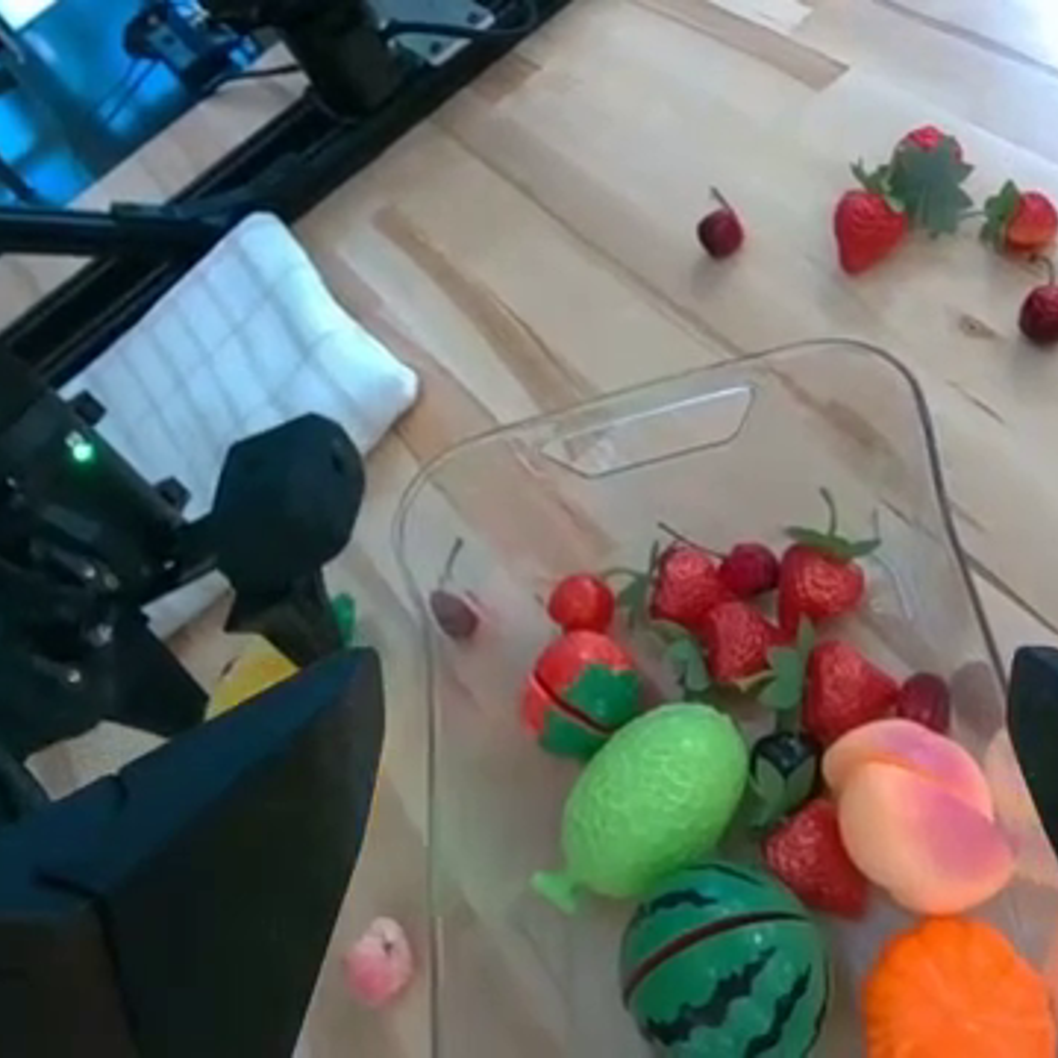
[request] How far should the jaws open to grab the green fruit, in centimeters?
[reply] Probably around 5.0 centimetres.
[request] depth check: the striped melon ball vs the green fruit, which is farther
[reply] It would be the green fruit.
